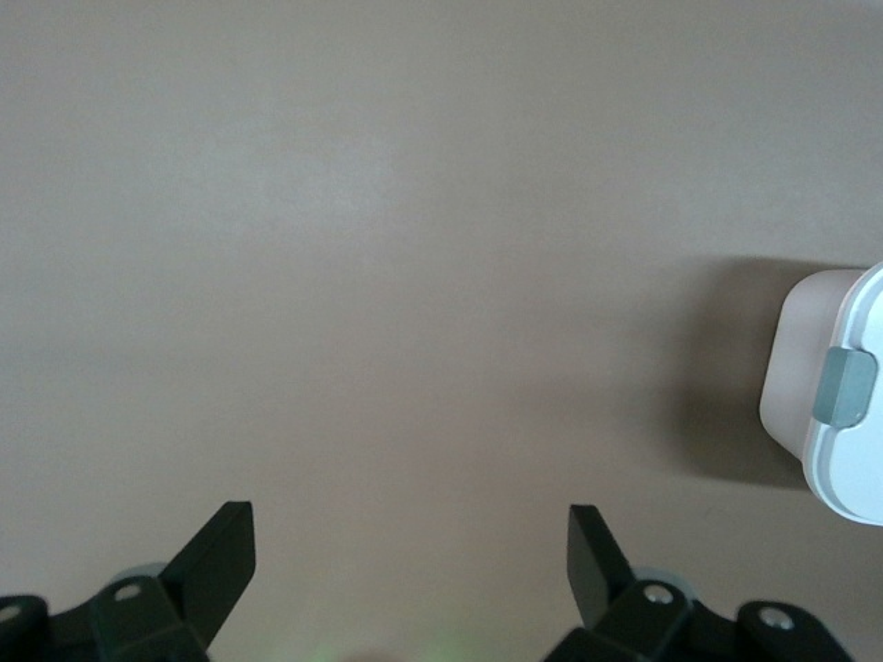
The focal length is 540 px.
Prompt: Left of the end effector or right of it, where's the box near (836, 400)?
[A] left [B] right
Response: B

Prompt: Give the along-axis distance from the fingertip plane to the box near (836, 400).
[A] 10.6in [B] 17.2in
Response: A

